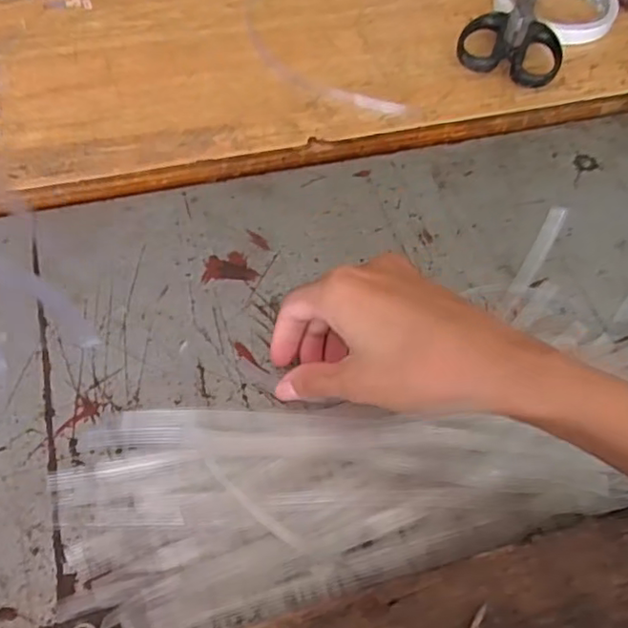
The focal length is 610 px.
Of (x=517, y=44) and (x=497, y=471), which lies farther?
(x=517, y=44)

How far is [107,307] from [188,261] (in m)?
0.054

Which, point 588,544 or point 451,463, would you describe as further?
point 451,463

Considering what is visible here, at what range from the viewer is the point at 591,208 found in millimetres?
403

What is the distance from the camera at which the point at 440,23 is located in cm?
49.3

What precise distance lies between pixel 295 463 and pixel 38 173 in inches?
9.59

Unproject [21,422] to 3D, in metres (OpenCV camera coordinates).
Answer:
(-0.147, 0.054, 0.300)

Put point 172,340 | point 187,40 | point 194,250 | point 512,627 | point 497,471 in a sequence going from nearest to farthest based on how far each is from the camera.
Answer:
point 512,627 → point 497,471 → point 172,340 → point 194,250 → point 187,40

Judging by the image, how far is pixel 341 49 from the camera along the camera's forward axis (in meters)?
0.467

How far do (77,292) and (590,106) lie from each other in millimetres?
382

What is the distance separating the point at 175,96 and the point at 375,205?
16.2cm

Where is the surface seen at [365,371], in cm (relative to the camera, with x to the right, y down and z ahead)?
(2.1, 2.4, 25.2)

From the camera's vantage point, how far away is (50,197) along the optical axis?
1.239 feet

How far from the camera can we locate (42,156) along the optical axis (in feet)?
1.267

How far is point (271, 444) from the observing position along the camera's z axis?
0.294m

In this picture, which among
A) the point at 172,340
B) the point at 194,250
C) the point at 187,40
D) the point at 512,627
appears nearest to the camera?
the point at 512,627

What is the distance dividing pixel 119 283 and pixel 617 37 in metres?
0.429

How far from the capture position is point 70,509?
0.906 feet

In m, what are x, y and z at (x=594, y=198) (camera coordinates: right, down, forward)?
(0.184, -0.076, 0.409)

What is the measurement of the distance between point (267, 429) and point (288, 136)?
20.9 centimetres

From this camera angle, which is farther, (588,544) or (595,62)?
(595,62)

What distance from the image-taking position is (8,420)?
0.983ft

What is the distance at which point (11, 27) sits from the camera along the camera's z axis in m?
0.457
